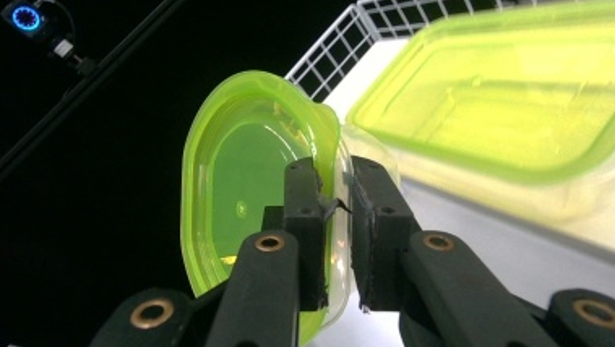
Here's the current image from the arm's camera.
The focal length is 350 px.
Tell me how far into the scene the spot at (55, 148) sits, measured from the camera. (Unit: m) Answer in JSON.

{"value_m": 0.963}

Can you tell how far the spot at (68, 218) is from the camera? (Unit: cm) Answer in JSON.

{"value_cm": 102.9}

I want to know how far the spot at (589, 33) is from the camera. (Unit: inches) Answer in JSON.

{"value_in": 6.9}

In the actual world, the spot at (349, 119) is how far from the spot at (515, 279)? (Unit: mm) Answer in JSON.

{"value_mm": 131}

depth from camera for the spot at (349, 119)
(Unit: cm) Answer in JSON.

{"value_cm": 23.7}

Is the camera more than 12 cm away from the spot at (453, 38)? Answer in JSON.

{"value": true}

